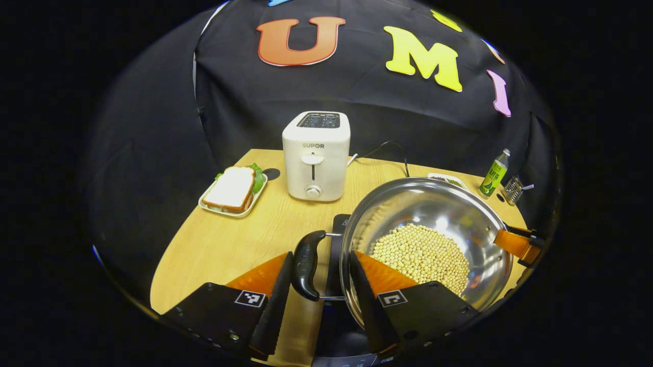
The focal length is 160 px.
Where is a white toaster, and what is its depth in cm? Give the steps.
Location: (316, 134)
Edges: (284, 156), (348, 156)
Apparent size = 348 − 284 = 64 px
Real size ≈ 10.3 cm
Distance = focal length × real size ÷ apparent size = 160 × 10.3 ÷ 64 = 25.8 cm
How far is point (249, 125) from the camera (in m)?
0.496
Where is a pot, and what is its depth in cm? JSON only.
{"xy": [420, 200], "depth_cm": 21.0}
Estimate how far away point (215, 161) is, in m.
0.554
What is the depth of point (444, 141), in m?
0.514
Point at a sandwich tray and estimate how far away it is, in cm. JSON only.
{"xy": [211, 209], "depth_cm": 26.5}
